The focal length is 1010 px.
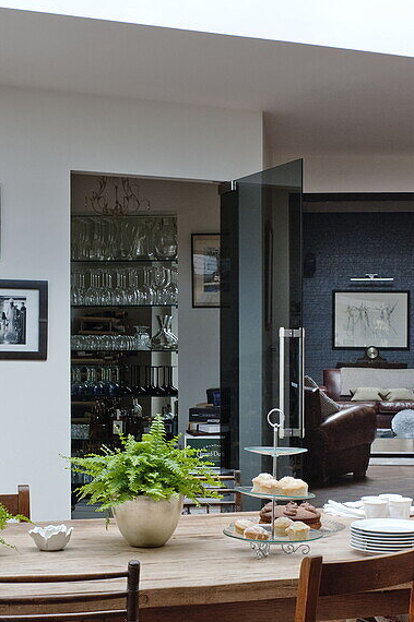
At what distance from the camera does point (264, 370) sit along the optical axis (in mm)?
5638

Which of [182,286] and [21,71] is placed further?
[182,286]

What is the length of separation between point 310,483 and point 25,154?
4.78 meters

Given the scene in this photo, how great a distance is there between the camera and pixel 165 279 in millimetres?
7307

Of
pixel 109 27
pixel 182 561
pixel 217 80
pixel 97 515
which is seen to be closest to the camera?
pixel 182 561

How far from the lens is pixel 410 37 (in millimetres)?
5020

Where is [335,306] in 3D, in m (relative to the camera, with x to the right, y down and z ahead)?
(1.76, -0.06, 13.75)

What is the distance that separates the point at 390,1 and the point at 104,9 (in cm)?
143

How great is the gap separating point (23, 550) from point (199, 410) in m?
4.68

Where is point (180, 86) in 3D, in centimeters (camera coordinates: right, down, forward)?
(-14, -124, 567)

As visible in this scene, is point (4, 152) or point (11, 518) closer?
point (11, 518)

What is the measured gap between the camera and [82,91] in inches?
226

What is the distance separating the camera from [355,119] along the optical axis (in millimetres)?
6434

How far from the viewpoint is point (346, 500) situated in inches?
329

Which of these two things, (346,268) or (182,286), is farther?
(346,268)

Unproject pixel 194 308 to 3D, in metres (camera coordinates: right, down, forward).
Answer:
(-0.10, -0.02, 8.38)

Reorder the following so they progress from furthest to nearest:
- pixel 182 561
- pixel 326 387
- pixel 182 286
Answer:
pixel 326 387 > pixel 182 286 > pixel 182 561

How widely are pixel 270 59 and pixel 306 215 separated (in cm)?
846

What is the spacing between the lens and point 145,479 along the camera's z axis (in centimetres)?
259

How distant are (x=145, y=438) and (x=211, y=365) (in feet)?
19.0

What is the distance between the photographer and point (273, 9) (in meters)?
4.81

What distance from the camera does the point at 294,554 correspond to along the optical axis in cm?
266

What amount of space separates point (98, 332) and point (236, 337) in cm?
179
